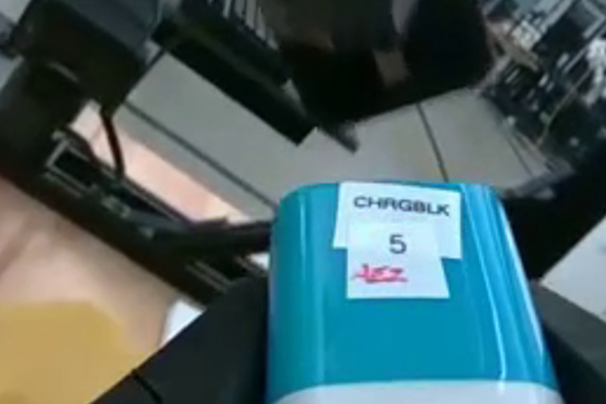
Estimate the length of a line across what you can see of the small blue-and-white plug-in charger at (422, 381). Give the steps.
True size ≈ 2.9 cm
Edge pixels: (268, 381), (555, 381)
Size in pixels = 555 - 268 = 287 px
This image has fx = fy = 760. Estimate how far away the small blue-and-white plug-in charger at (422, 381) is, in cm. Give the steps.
Depth = focal length * true size / size in pixels = 760 * 2.9 / 287 = 7.7 cm
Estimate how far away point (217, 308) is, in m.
0.093
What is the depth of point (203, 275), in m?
0.597
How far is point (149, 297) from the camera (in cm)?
56.1
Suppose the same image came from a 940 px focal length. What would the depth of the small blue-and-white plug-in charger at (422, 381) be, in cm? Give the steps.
Depth = focal length * true size / size in pixels = 940 * 2.9 / 287 = 9.5 cm
